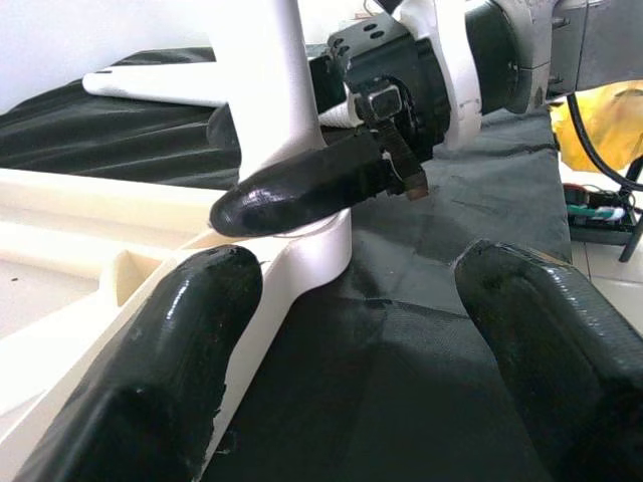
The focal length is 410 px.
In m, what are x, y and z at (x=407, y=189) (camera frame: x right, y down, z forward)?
(0.029, -0.018, 0.145)

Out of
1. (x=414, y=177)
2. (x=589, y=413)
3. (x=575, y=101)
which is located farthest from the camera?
(x=575, y=101)

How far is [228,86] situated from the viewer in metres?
0.173

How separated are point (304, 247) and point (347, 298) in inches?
1.57

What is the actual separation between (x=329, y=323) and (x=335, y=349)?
15 millimetres

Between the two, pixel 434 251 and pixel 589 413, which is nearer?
pixel 589 413

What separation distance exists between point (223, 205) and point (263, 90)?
2.20 inches

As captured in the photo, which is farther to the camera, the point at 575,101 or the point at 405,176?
the point at 575,101

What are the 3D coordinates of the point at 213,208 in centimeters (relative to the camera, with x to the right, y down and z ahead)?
(-3.9, -1.1, 14.2)

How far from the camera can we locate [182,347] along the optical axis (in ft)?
0.210

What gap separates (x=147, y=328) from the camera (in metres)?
0.065

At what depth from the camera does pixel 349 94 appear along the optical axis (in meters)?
0.170

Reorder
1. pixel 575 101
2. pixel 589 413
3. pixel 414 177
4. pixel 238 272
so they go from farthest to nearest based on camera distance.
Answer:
pixel 575 101 → pixel 414 177 → pixel 238 272 → pixel 589 413

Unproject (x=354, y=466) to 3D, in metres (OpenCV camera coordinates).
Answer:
(0.010, 0.079, 0.142)

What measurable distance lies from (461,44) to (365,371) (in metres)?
0.132

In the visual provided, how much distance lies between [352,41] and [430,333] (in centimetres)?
12.8

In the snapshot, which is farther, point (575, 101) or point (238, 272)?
point (575, 101)

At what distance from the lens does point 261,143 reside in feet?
0.580

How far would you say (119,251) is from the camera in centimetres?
19.6

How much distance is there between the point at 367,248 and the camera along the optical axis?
231 millimetres

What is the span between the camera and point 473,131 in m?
0.164

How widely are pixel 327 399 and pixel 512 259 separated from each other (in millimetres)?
109

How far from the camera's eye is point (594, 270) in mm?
841
